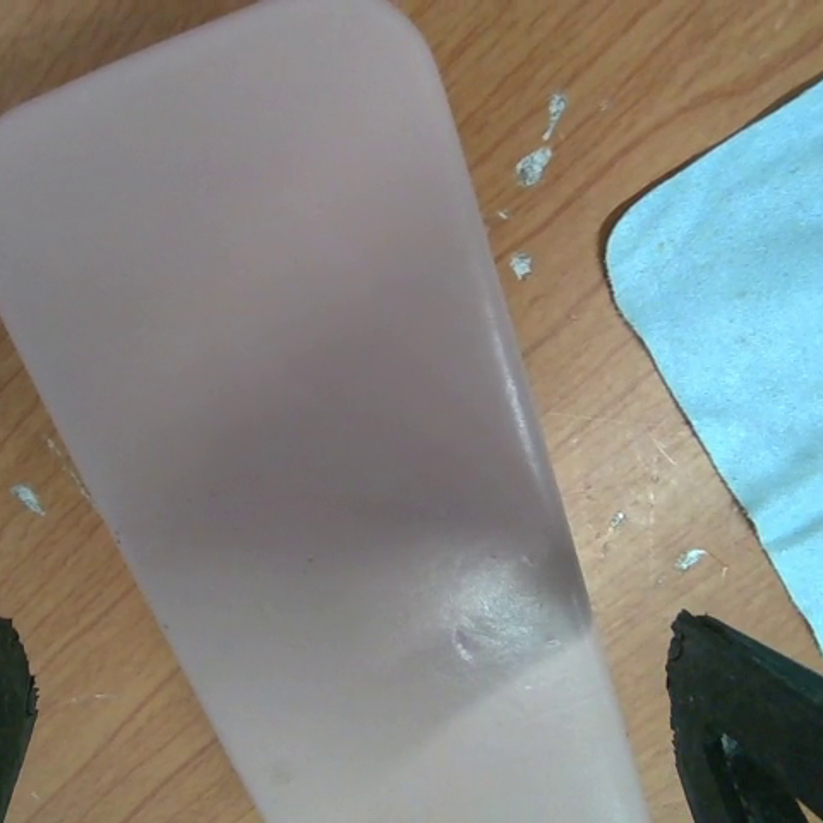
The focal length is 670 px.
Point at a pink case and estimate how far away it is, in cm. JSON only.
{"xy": [225, 232], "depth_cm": 9.0}
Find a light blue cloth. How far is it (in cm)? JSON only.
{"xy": [750, 264], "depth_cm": 11.7}
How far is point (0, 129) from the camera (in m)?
0.09
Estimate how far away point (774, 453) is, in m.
0.13
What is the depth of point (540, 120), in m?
0.11
